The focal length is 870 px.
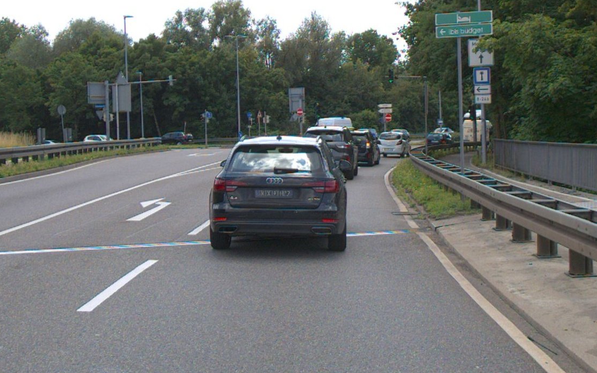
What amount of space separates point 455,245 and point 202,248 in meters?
3.35

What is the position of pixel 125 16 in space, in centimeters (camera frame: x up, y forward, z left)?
(1051, 5579, 1131)

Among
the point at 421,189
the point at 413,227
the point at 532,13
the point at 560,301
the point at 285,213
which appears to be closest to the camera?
the point at 560,301

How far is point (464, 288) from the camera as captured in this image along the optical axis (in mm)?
8599

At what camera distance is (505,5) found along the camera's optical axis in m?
29.9

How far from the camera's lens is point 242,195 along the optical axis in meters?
10.3

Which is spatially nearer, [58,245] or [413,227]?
[58,245]

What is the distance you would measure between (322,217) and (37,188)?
13.6 metres

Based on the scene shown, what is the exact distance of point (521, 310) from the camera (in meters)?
7.63

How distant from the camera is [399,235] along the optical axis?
13.2 metres

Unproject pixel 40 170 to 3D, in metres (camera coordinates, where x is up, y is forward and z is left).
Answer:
(0.50, 27.69, 8.30)

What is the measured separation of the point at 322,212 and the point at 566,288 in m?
3.14

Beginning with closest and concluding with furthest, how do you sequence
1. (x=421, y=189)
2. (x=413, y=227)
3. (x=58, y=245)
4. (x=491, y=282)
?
(x=491, y=282) < (x=58, y=245) < (x=413, y=227) < (x=421, y=189)

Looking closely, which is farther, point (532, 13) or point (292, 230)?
point (532, 13)

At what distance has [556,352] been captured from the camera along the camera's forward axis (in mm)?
6085

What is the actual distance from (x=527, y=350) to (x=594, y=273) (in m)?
2.71

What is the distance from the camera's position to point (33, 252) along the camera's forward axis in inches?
434

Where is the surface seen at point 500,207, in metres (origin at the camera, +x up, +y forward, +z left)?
(-0.25, 11.17, -2.58)

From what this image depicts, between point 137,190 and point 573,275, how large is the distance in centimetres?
1533

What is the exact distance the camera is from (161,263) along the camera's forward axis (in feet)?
33.0

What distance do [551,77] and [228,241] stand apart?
1625 centimetres

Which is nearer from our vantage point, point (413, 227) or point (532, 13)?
point (413, 227)

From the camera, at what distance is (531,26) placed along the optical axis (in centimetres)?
2508
